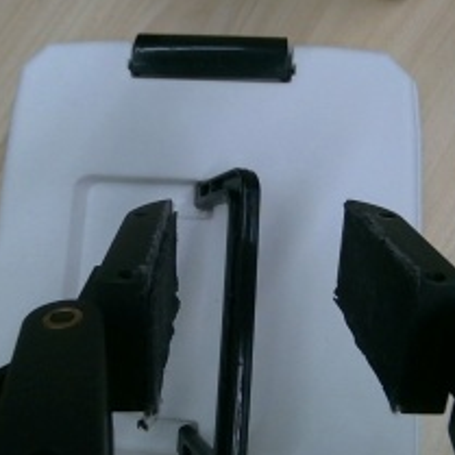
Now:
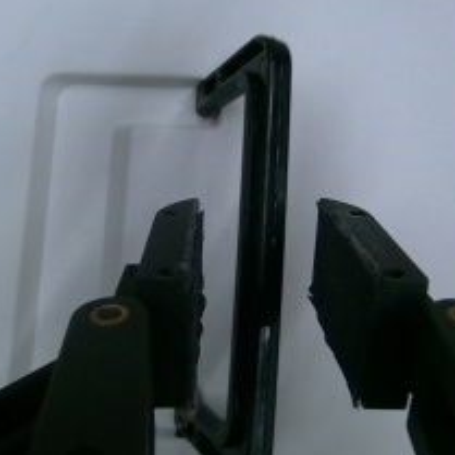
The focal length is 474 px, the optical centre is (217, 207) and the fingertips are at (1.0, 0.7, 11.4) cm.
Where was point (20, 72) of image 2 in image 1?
[59, 171]
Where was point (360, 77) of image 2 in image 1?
[320, 177]
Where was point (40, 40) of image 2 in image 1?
[75, 148]
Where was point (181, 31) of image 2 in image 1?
[183, 142]
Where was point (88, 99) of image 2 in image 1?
[111, 194]
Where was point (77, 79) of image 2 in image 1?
[103, 179]
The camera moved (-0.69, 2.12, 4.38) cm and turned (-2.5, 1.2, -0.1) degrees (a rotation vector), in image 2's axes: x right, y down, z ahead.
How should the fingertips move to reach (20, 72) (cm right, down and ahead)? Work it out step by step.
Same point in image 1: (59, 171)
Lens distortion: small
With the camera's turn undone = (59, 171) rotated by (2.5, -1.2, 0.1) degrees = (47, 149)
Parallax in y = 149 - 72 = 77 px
Pixels from centre = 149 - 207 = -58 px
Depth = (focal length * move down - pixels from centre * move ahead) / parallax = (474 * 2.12 - (-58) * 4.38) / 77 = (1004.88 - (-254.04)) / 77 = 1258.92 / 77 = 16.3 cm
Right of the camera = (x - centre x) * depth / focal length = (20 - 217) * 16.3 / 474 = -6.8 cm
Down from the camera = (y - centre y) * depth / focal length = (72 - 207) * 16.3 / 474 = -4.6 cm
From the fingertips = (right, down, depth) - fingertips = (-6.8, -4.6, 16.3) - (1.0, 0.7, 11.4) = (-7.8, -5.3, 4.9) cm
Would closing now pinch that exact spot? no
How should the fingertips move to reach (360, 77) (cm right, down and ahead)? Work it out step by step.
Same point in image 1: (320, 177)
Lens distortion: small
With the camera's turn undone = (320, 177) rotated by (2.5, -1.2, 0.1) degrees = (310, 157)
Parallax in y = 157 - 77 = 80 px
Pixels from centre = 157 - 207 = -50 px
Depth = (focal length * move down - pixels from centre * move ahead) / parallax = (474 * 2.12 - (-50) * 4.38) / 80 = (1004.88 - (-219)) / 80 = 1223.88 / 80 = 15.3 cm
Right of the camera = (x - centre x) * depth / focal length = (360 - 217) * 15.3 / 474 = 4.6 cm
Down from the camera = (y - centre y) * depth / focal length = (77 - 207) * 15.3 / 474 = -4.2 cm
From the fingertips = (right, down, depth) - fingertips = (4.6, -4.2, 15.3) - (1.0, 0.7, 11.4) = (3.6, -4.9, 3.9) cm
Would closing now pinch that exact spot? no
